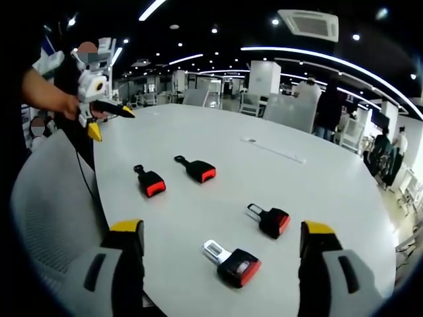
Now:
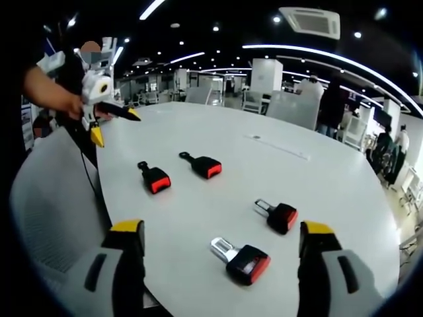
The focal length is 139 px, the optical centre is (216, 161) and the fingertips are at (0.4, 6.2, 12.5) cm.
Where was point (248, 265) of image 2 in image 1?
[239, 268]
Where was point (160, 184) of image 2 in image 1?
[155, 188]
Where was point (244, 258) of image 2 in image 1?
[235, 261]
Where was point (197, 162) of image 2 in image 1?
[192, 166]
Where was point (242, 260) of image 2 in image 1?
[232, 263]
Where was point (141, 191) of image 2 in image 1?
[137, 194]
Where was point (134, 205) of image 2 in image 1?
[130, 208]
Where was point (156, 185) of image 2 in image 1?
[151, 189]
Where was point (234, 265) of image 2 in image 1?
[225, 268]
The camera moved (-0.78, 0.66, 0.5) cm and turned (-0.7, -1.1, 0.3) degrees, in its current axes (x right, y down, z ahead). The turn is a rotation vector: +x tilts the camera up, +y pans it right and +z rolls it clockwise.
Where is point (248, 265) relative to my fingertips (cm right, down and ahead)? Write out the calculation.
Same point in image 1: (239, 268)
Lens distortion: too large to triangulate
Depth ≈ 13.3 cm
Right of the camera ≈ 3.9 cm
Down from the camera ≈ 12.7 cm
From the fingertips = (right, down, depth) - fingertips = (3.9, 12.7, 13.3) - (0.4, 6.2, 12.5) = (3.5, 6.5, 0.8) cm
If I closed now, would that point be between the fingertips? no
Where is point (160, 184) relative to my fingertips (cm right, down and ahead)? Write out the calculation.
Same point in image 1: (155, 188)
Lens distortion: small
With the camera's turn undone = (155, 188) rotated by (0.7, 1.1, -0.3) degrees = (158, 186)
Shift in x = 158 - 160 = -2 px, too small to triangulate
Depth ≈ 27.4 cm
Right of the camera ≈ -11.9 cm
Down from the camera ≈ 4.8 cm
From the fingertips = (right, down, depth) - fingertips = (-11.9, 4.8, 27.4) - (0.4, 6.2, 12.5) = (-12.3, -1.4, 14.9) cm
If I closed now, would that point be between the fingertips? no
